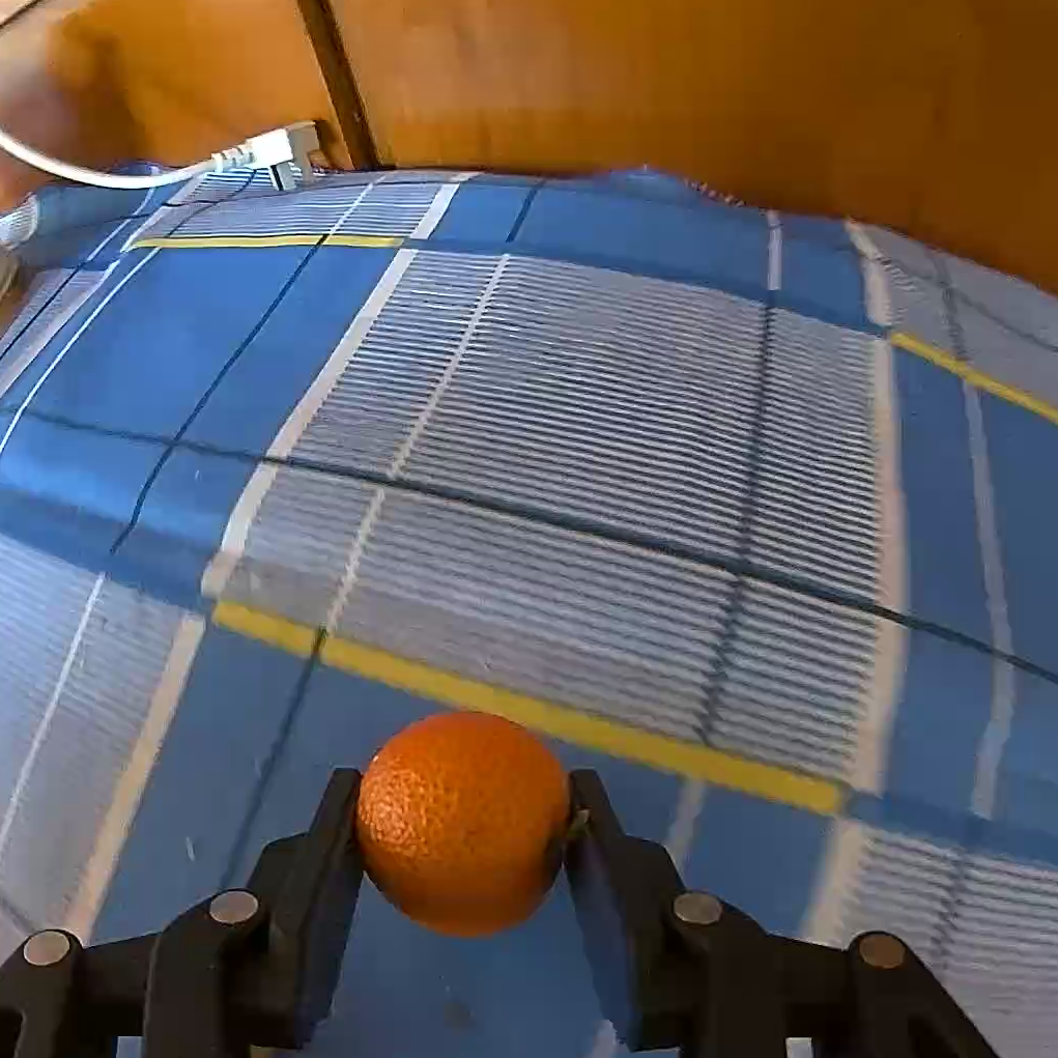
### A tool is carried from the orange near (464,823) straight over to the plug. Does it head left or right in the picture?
left

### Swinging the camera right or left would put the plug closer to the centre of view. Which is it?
left

